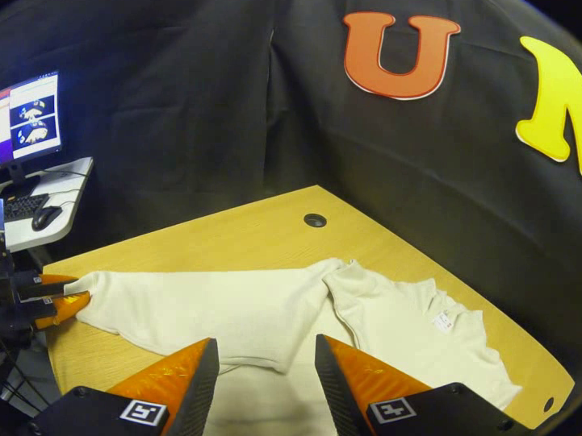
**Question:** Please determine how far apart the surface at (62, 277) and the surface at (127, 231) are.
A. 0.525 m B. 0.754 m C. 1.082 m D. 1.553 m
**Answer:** B.

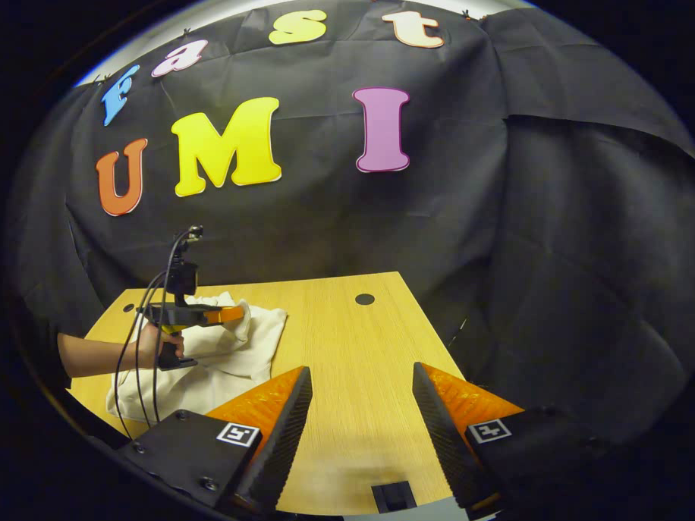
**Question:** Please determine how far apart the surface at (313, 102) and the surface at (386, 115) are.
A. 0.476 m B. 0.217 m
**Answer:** B.

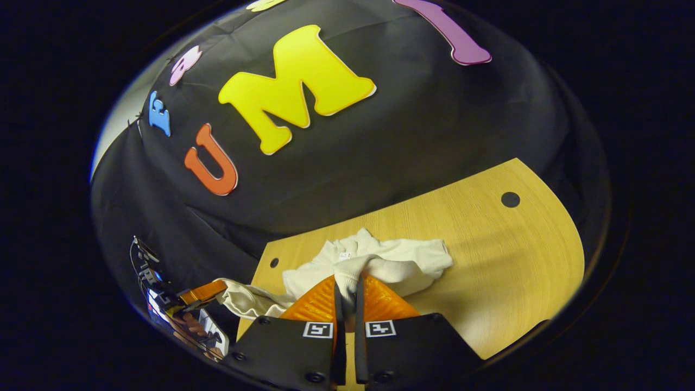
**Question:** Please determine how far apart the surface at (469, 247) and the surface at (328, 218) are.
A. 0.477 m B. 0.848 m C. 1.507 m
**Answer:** A.

